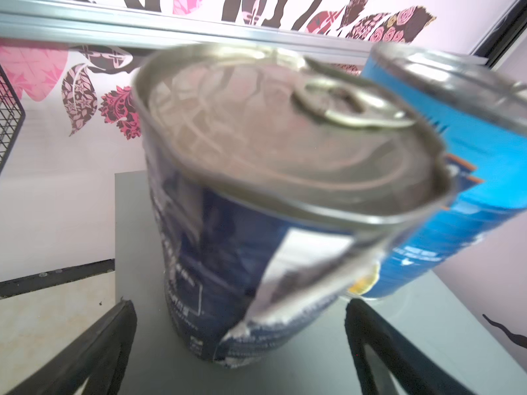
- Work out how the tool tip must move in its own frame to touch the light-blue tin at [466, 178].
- 0.078 m to the right; 0.057 m up; 0.006 m forward
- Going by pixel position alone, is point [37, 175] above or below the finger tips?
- above
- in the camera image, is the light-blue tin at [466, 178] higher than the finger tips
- yes
